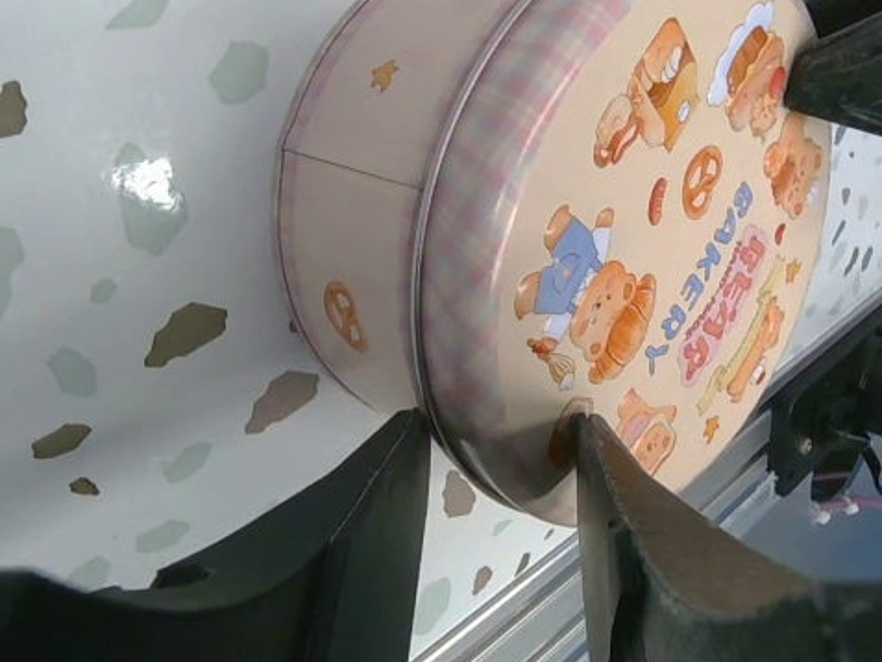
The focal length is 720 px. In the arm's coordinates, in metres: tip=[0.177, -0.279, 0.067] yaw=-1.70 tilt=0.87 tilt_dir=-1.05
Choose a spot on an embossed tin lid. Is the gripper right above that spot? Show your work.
Embossed tin lid: at (624, 208)
Going straight down, the gripper lands at: (499, 424)
Gap right in the picture ≈ 0.019 m
Gap up in the picture ≈ 0.045 m
Picture right, in the arm's axes = (cos(yaw), sin(yaw)) = (cos(-1.70), sin(-1.70)) = (-0.129, -0.992)
Picture up, in the arm's axes = (-sin(yaw), cos(yaw)) = (0.992, -0.129)
Move = gap right × picture right + gap up × picture up = 0.019 × (-0.129, -0.992) + 0.045 × (0.992, -0.129) = (0.042, -0.025) m
Goal = tip + move = (0.177, -0.279) + (0.042, -0.025) = (0.219, -0.304) m
Distance to move = √(0.042² + (-0.025)²) = 0.049 m
Lined up (within 0.02 m)? 0.049 ≥ 0.02, so no
